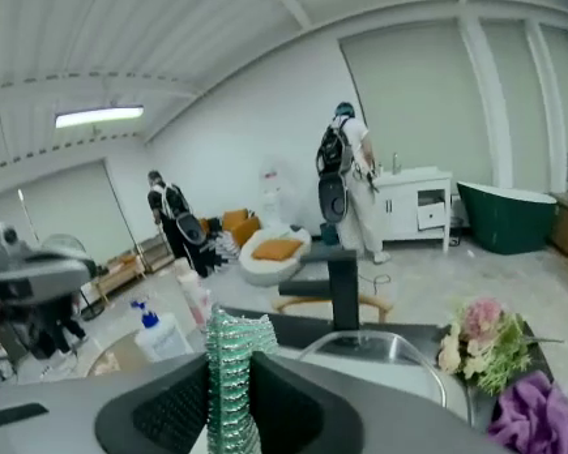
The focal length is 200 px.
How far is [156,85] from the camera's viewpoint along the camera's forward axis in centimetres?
204.2

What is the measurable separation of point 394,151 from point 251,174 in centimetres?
200.5

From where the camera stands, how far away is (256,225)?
3230 mm

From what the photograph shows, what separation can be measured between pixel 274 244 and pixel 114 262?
322.2 centimetres

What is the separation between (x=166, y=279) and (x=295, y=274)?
2223mm

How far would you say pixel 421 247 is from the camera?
2.106 metres

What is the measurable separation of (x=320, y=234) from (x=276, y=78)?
2.252 m

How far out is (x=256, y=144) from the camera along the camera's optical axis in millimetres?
2860

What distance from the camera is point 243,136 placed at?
113.58 inches

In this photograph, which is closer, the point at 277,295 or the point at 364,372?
the point at 364,372

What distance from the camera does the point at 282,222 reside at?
276.5 cm

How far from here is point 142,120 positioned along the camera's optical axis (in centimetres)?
295.4

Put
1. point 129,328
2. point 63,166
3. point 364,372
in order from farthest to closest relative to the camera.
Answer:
point 63,166 > point 129,328 > point 364,372

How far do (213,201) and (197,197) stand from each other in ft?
1.322

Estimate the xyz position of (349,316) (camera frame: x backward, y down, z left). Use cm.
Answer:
(-34.5, 16.1, -12.7)

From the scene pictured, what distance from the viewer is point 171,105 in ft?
9.595

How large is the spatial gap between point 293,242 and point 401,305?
1.244m

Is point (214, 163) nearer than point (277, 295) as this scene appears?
No

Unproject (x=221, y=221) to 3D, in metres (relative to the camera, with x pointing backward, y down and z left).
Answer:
(-3.520, -0.127, 1.149)

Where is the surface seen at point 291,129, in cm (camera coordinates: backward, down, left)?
(-262.0, -131.5, -13.8)

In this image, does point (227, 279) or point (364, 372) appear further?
point (227, 279)

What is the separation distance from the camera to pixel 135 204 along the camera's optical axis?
332.1 centimetres

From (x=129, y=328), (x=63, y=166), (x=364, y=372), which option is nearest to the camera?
(x=364, y=372)
